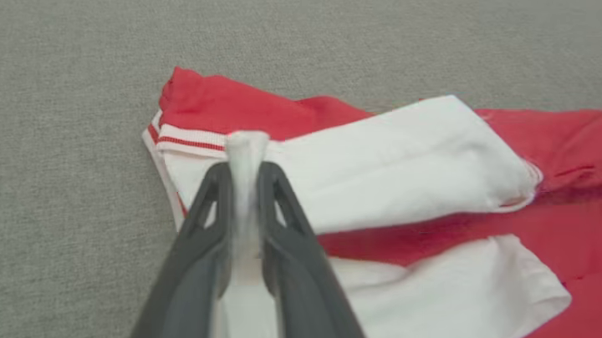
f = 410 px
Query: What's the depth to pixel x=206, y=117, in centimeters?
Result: around 20.4 cm
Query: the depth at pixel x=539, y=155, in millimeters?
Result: around 231 mm
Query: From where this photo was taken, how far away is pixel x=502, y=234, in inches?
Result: around 8.1 in
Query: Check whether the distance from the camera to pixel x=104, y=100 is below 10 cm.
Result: no
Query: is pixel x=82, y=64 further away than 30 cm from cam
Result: no
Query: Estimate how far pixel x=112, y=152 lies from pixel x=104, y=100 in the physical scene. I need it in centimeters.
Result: around 3.9 cm
